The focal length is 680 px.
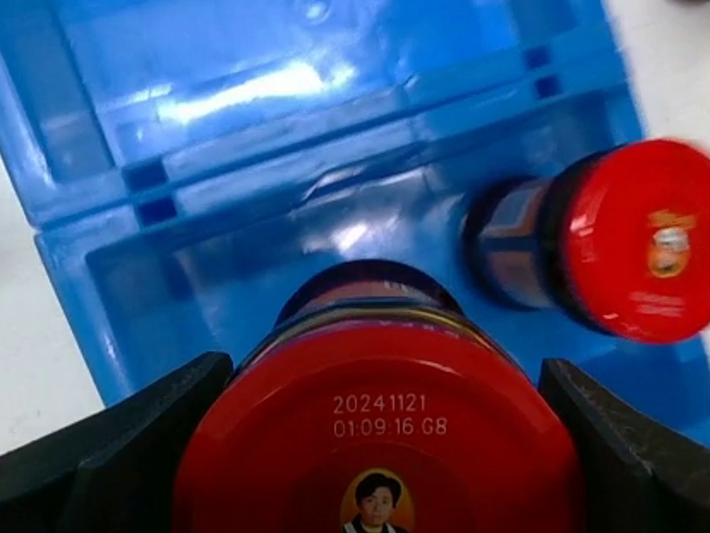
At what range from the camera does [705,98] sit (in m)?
0.359

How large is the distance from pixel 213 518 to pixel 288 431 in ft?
0.055

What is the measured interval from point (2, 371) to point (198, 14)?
186mm

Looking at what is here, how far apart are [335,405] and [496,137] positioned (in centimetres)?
25.5

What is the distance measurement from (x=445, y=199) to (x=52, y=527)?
27.8 centimetres

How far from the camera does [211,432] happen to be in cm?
10.0

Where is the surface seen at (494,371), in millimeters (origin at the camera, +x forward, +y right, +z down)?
(100, 21, 16)

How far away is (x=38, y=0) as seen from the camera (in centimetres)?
29.4

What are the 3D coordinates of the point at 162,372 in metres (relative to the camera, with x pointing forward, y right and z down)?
(0.246, -0.069, 0.038)

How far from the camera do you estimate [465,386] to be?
0.098m

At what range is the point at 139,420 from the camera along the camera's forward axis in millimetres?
106

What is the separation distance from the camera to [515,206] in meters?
0.270

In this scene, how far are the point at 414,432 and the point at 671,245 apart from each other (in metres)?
0.147

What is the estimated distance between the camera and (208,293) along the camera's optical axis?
323 mm

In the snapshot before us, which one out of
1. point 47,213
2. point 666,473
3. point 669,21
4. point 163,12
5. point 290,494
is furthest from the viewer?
point 669,21

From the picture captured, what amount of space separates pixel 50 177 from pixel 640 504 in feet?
0.625

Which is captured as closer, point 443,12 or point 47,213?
point 47,213

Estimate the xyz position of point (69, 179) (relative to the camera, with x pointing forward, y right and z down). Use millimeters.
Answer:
(218, -88, -27)

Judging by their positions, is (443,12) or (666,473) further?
(443,12)

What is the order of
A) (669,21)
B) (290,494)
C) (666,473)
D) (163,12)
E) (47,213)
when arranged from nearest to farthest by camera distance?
(666,473) → (290,494) → (47,213) → (163,12) → (669,21)

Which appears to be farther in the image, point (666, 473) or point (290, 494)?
point (290, 494)

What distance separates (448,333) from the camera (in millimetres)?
101

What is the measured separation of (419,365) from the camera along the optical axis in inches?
3.84
